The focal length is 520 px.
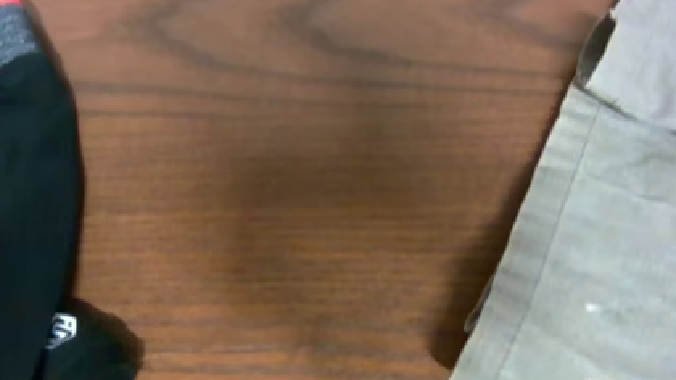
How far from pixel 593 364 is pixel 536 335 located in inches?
1.10

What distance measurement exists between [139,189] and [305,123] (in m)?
0.09

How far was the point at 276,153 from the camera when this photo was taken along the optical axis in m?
0.27

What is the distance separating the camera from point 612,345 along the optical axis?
241 mm

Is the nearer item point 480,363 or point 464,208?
point 480,363

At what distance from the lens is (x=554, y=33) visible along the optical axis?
0.985 feet

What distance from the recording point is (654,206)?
265 millimetres

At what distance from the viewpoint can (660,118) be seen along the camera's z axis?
0.925 ft

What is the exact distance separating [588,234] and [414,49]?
0.13 metres

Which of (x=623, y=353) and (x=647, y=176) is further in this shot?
(x=647, y=176)

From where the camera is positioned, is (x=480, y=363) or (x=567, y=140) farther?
(x=567, y=140)

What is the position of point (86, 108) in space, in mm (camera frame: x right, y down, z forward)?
(-137, -44, 283)

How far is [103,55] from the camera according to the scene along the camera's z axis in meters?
0.29

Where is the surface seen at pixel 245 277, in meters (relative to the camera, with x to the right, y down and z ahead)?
(-0.045, 0.043, 0.251)

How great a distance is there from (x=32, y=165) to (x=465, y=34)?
0.778 feet

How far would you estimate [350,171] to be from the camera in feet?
0.89

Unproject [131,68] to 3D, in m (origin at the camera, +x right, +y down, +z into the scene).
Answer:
(-0.115, -0.067, 0.291)

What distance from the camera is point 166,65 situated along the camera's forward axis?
29.2cm

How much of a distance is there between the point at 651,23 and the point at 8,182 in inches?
13.63

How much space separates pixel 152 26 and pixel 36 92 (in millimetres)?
74

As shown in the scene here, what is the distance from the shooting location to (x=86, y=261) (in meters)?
0.25
